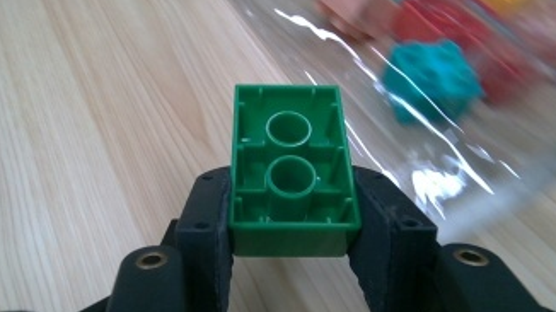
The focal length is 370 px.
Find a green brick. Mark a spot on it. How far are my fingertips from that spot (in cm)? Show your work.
Where the fingertips would meet: at (288, 192), depth ≈ 11.2 cm
Green brick: at (292, 203), depth ≈ 8.4 cm
Forward = object depth - fingertip depth = 8.4 - 11.2 = -2.8 cm
Right of the fingertips ≈ -0.1 cm
Down from the fingertips ≈ 0.1 cm
Distance = sqrt(forward^2 + right^2 + down^2) = sqrt((-2.8)^2 + (-0.1)^2 + 0.1^2) = 2.8 cm
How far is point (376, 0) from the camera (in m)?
0.169
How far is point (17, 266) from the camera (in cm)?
12.9
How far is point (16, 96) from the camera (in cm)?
16.9
